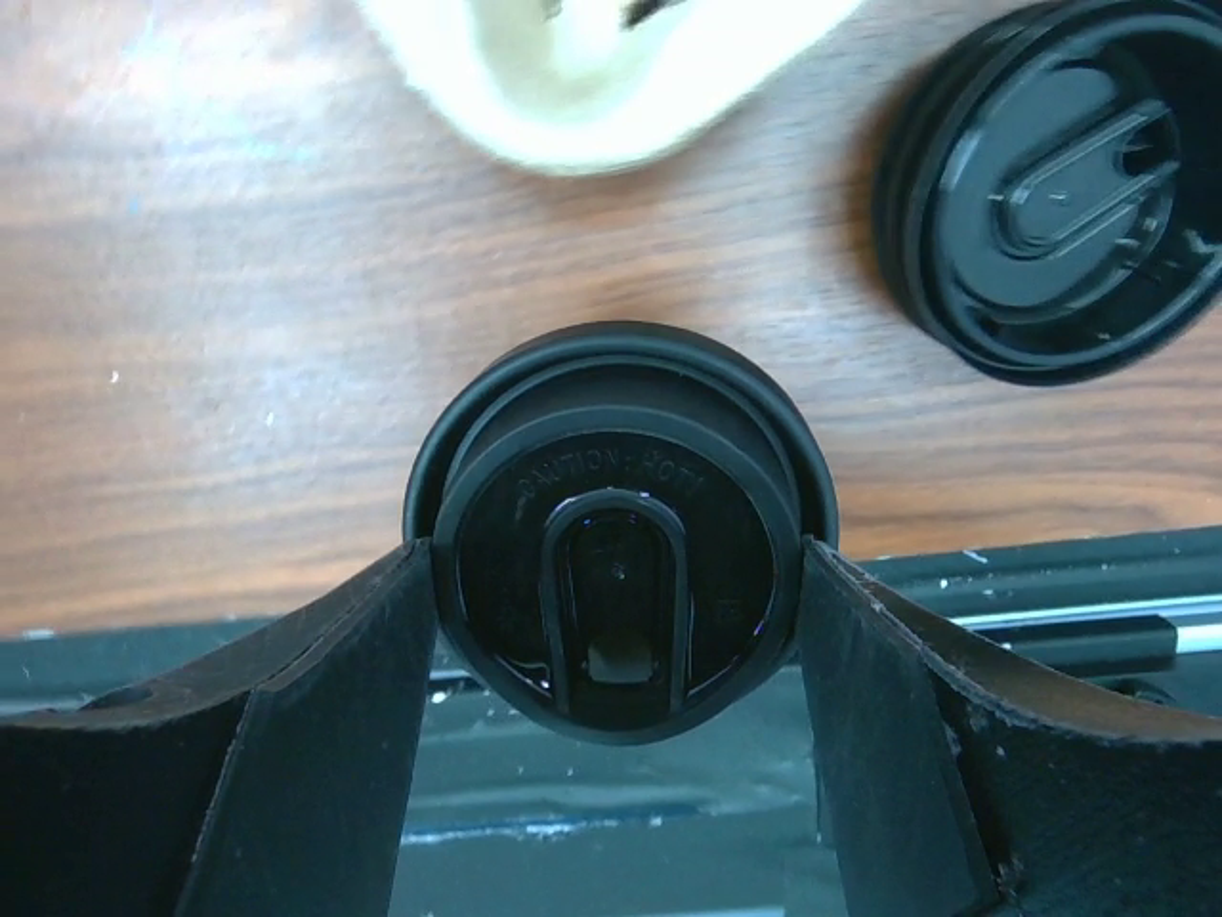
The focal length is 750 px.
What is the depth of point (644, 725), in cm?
14.6
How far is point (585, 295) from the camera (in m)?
0.228
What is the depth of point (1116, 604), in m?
0.270
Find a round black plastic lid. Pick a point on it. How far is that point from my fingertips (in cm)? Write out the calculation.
Where the fingertips would meet: pixel (619, 560), depth ≈ 14.9 cm
Round black plastic lid: pixel (617, 495), depth ≈ 13.0 cm
Ahead = object depth - fingertip depth = 13.0 - 14.9 = -1.9 cm
Right of the fingertips ≈ 0.0 cm
Down from the fingertips ≈ -1.4 cm
Distance = sqrt(ahead^2 + right^2 + down^2) = sqrt((-1.9)^2 + 0.0^2 + (-1.4)^2) = 2.4 cm
